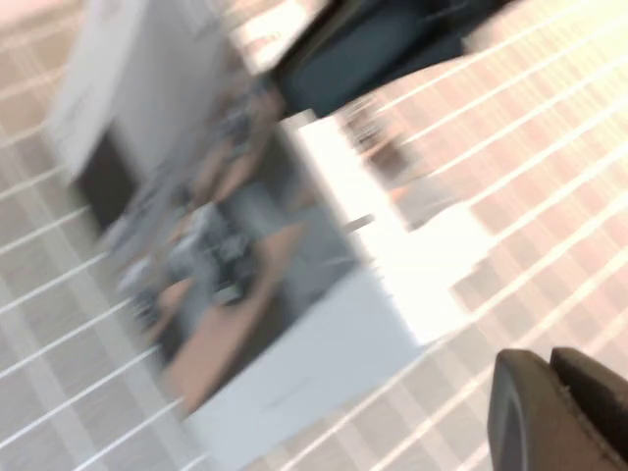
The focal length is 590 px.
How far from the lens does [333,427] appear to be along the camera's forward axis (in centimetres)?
43.0

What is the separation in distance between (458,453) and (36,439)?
0.293 meters

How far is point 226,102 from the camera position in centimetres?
28.1

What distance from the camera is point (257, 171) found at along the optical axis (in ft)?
0.904

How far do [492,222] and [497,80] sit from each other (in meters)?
0.171

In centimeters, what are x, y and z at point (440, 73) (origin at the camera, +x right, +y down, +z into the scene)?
(13.2, -17.3, 60.6)

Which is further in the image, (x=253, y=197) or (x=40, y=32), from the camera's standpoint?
(x=40, y=32)

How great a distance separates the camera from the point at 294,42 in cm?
26.7

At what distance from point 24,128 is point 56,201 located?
72mm

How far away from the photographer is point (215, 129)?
29.3cm

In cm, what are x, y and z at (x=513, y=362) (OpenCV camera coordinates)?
(3.5, 2.1, 10.3)

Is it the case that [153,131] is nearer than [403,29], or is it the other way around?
[403,29]

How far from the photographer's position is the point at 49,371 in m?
0.403

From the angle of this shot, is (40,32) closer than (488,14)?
No

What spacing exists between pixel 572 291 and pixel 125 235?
38.2 centimetres

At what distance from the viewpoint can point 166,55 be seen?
310 millimetres

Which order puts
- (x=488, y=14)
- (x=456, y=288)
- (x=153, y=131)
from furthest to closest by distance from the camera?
1. (x=456, y=288)
2. (x=153, y=131)
3. (x=488, y=14)

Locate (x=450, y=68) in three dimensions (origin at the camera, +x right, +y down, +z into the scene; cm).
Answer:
(14.5, -18.0, 61.3)

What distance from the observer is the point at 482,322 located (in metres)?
0.495

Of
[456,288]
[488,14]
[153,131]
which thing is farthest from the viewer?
[456,288]

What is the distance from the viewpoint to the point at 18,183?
1.493 feet

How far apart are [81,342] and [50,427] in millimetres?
58

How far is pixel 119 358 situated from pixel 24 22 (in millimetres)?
313
